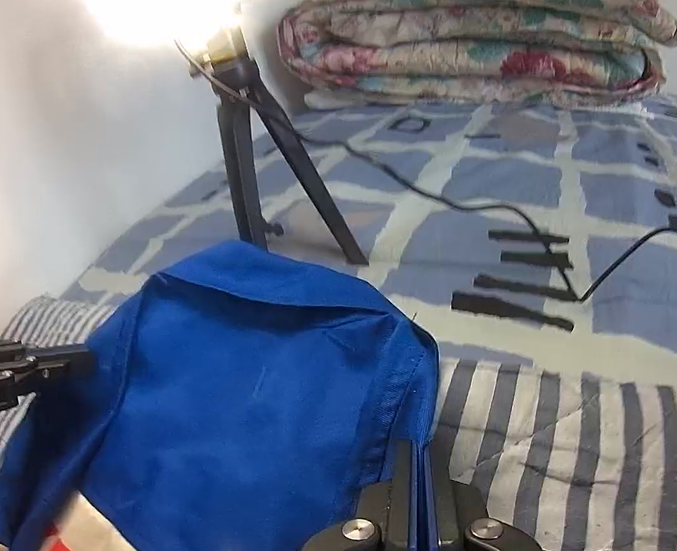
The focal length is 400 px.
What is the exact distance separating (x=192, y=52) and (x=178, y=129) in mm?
463

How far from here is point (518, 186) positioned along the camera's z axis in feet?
1.20

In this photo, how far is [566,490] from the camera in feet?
0.43

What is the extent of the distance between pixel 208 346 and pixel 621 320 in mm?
255

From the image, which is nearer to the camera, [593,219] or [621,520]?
[621,520]

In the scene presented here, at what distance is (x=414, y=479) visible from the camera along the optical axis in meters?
0.09

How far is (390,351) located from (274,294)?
7.8 centimetres

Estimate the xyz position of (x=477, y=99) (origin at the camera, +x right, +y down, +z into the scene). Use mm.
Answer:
(233, -326, 640)

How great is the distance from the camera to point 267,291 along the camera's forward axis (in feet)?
0.74

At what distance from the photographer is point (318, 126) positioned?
664mm

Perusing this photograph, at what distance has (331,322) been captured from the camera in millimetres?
206

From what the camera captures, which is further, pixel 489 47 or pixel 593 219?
pixel 489 47

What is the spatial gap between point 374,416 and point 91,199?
568 millimetres

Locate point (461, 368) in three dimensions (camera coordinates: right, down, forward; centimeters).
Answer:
(6.4, 4.9, 19.9)

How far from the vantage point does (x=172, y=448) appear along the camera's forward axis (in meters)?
0.19

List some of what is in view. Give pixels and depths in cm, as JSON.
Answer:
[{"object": "folded floral quilt", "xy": [472, 30], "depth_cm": 57.3}]

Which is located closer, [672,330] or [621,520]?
[621,520]

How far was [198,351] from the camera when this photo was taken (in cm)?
22.7
